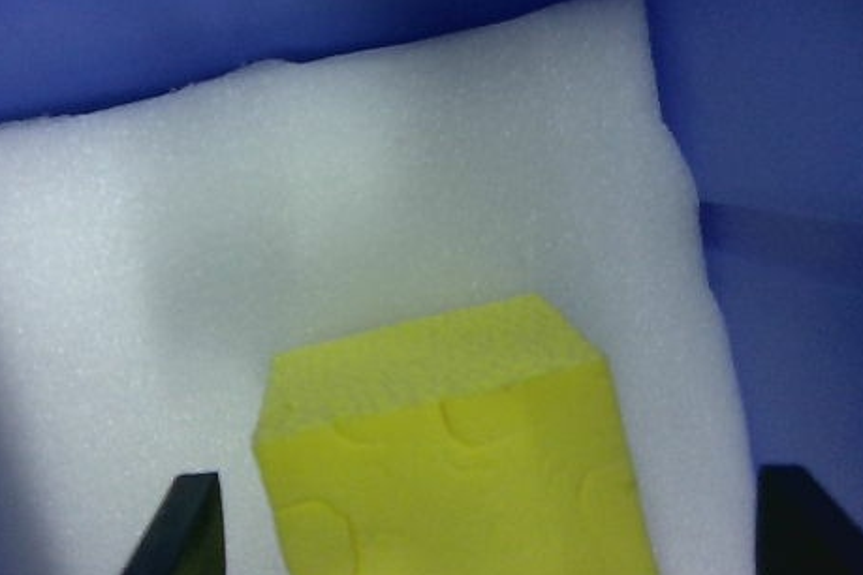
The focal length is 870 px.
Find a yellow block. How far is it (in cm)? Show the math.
Pixel: (459, 478)
Edges: (278, 535), (628, 452)
Apparent size = √((628 − 278)² + (535 − 452)²) = 360 px
True size ≈ 5.4 cm
Distance from the camera = focal length × true size ÷ apparent size = 870 × 5.4 ÷ 360 = 13.1 cm
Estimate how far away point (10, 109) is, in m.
0.19
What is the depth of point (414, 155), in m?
0.19
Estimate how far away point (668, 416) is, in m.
0.20
